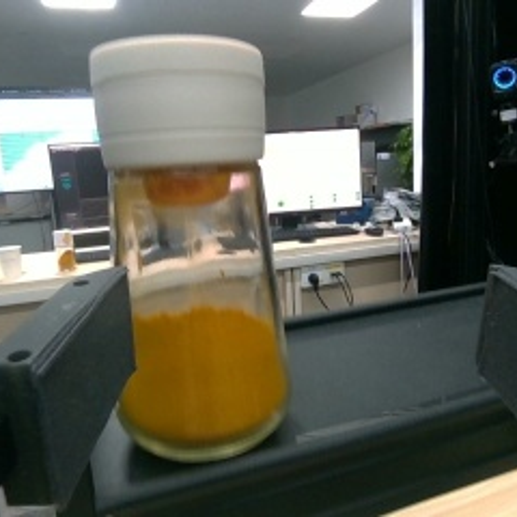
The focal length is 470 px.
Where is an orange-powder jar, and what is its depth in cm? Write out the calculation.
Location: (194, 253)
Edge pixels: (174, 36), (210, 459)
Size in the image = sqrt((210 - 174)^2 + (459 - 36)^2) = 425 px
Physical size: about 12.1 cm
Distance = focal length * physical size / size in the image = 470 * 12.1 / 425 = 13.4 cm
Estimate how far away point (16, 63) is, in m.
4.763
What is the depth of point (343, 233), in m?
1.744
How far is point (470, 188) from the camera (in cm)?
116.3
